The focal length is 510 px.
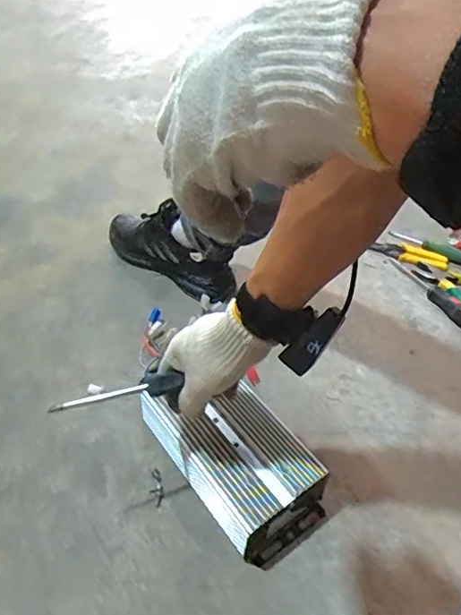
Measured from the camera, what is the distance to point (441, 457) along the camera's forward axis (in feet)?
2.249

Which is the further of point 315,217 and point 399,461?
point 399,461

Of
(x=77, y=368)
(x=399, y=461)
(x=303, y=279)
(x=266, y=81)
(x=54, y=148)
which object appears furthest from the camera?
(x=54, y=148)

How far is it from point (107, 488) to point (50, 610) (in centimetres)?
13.5

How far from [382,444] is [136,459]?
322 millimetres

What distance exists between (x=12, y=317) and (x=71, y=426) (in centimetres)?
23.5

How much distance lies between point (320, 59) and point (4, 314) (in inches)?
29.70

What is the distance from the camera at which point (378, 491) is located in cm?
64.9

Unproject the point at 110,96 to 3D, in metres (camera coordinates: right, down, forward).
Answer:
(-0.361, -0.636, 1.515)

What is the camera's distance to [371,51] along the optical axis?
0.502 feet

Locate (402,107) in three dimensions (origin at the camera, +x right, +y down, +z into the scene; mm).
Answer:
(50, -58, 147)

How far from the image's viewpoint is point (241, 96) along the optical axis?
0.626 feet

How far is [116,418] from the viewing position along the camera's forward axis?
26.81 inches

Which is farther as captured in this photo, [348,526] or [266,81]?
[348,526]

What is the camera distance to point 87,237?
0.997 meters

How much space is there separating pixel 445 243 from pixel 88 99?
1.079m

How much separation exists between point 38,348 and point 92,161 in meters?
0.625

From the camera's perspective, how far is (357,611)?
544mm

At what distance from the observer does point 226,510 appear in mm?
558

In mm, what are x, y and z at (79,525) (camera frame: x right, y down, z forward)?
(-173, 248, 589)

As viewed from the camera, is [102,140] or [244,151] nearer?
[244,151]

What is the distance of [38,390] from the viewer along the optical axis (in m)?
0.725

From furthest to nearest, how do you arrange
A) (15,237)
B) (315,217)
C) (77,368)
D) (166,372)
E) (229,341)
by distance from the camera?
(15,237) > (77,368) > (166,372) > (229,341) > (315,217)
